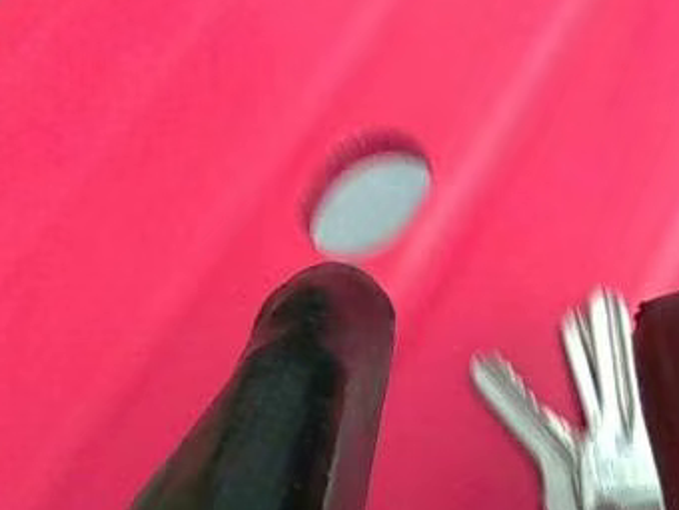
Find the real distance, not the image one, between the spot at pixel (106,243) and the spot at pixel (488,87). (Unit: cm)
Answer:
9.9
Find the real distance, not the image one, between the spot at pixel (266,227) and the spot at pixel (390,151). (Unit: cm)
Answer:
3.4
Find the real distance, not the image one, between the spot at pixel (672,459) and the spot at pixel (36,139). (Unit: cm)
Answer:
19.8
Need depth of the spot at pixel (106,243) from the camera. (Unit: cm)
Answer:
20.2
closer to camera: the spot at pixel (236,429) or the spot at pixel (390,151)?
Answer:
spot at pixel (236,429)
